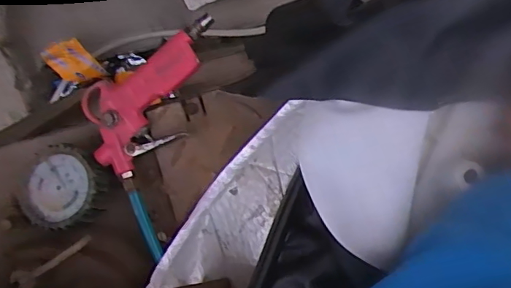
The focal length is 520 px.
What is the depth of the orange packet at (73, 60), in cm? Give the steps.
Edges: (40, 53), (106, 74)
Real size ≈ 12.2 cm
Apparent size = √((106 − 40)² + (74 − 53)²) = 69 px
Depth = focal length × real size / apparent size = 520 × 12.2 / 69 = 91.9 cm
